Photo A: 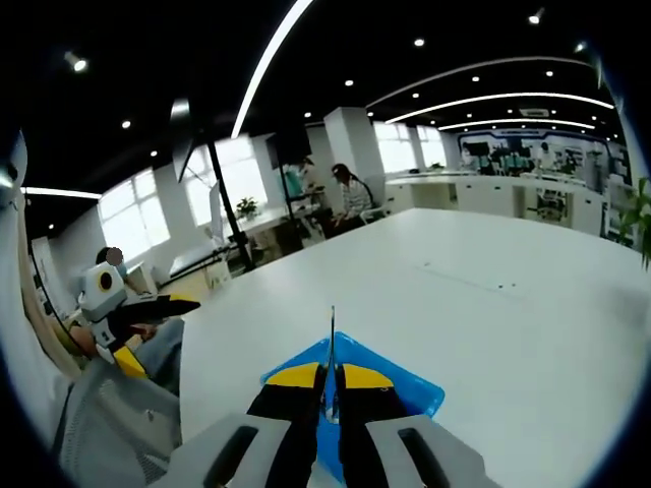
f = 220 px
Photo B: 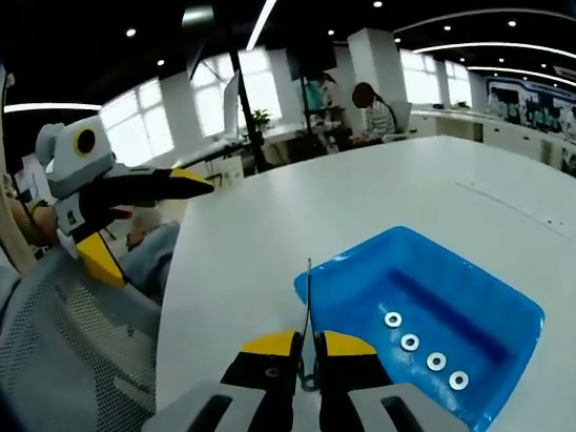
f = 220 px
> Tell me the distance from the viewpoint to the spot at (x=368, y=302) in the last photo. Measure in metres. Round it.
Close to 0.2 meters.
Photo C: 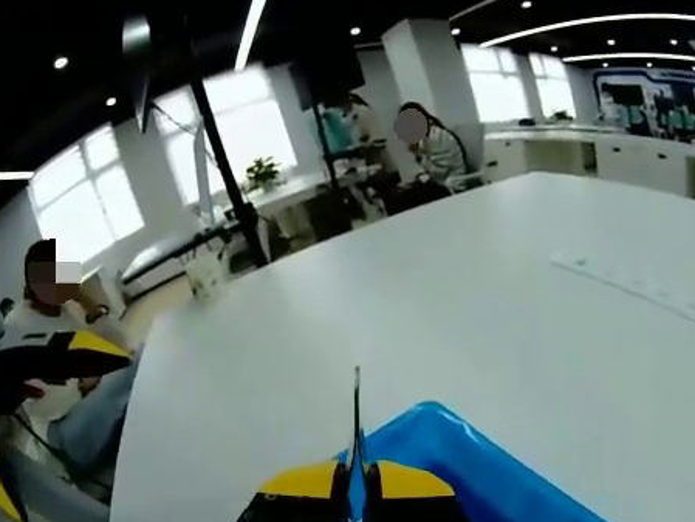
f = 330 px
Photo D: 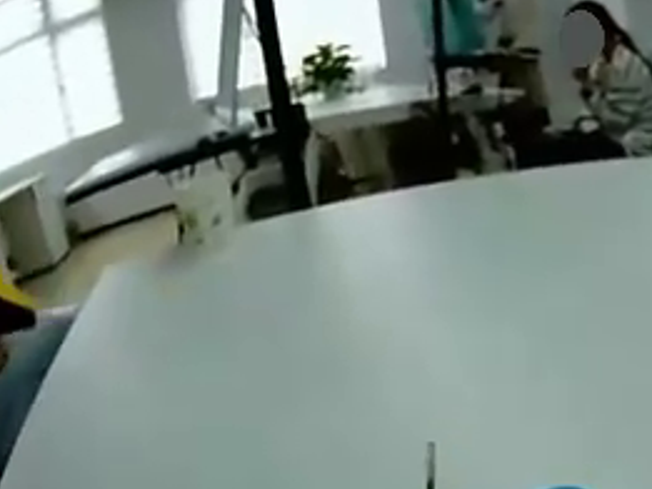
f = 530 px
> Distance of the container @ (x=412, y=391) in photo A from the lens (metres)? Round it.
About 0.2 meters from the camera.
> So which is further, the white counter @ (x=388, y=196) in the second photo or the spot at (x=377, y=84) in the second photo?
The spot at (x=377, y=84) in the second photo is the more distant one.
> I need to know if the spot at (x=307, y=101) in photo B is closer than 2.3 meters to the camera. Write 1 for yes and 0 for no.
1
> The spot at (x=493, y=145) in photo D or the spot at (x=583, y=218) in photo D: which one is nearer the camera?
That would be the spot at (x=583, y=218) in photo D.
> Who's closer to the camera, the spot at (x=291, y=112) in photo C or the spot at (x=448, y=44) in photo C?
It's the spot at (x=448, y=44) in photo C.
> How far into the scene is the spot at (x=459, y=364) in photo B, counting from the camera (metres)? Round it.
Approximately 0.1 meters.
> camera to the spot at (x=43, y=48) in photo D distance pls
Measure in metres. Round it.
Close to 3.7 meters.
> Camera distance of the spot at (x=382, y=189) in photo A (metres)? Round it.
Its depth is about 2.2 meters.
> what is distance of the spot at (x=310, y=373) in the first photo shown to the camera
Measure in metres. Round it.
Roughly 0.1 meters.
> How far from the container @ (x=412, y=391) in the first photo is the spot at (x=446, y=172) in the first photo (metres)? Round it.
It's about 5.1 meters.
